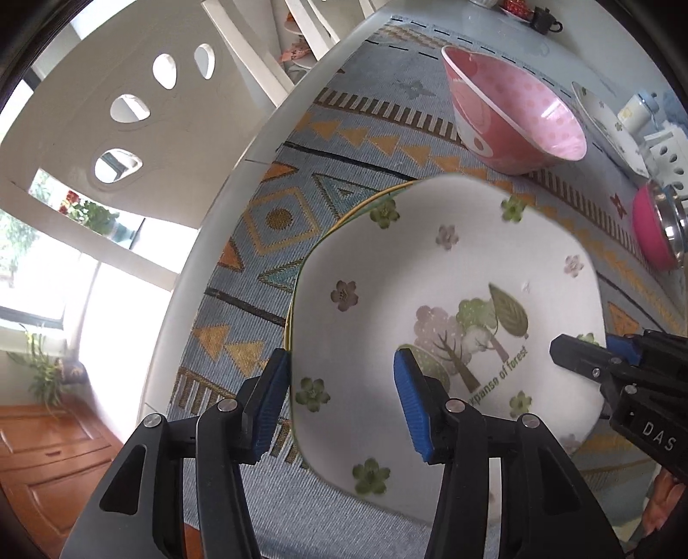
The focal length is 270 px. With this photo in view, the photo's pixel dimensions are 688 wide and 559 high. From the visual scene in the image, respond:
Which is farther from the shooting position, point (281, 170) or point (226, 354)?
point (281, 170)

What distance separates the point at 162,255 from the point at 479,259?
30.8 cm

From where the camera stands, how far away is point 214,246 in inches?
6.77

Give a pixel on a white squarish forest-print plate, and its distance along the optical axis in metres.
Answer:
(447,301), 0.140 metres

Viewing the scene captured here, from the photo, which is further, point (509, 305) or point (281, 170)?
point (281, 170)

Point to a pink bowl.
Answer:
(512, 116)

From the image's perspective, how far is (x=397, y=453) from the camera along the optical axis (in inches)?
4.44

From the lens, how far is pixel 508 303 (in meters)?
0.137

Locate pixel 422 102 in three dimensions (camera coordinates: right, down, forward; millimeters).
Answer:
(78, -182, 202)

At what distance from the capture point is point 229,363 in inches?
6.10

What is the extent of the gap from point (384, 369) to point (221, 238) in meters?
0.140

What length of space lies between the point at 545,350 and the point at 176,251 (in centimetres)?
36.7

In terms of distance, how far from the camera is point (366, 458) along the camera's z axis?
0.354ft

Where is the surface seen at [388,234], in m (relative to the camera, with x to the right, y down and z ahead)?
(0.024, -0.028, 0.135)

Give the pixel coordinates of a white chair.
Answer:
[129,108]

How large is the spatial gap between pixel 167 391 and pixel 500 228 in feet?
0.820

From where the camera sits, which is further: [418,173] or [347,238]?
[418,173]

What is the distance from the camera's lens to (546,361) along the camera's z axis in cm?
12.7

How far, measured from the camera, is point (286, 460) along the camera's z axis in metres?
0.140

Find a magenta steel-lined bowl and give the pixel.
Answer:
[658, 228]

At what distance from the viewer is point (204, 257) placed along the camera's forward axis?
0.171 metres
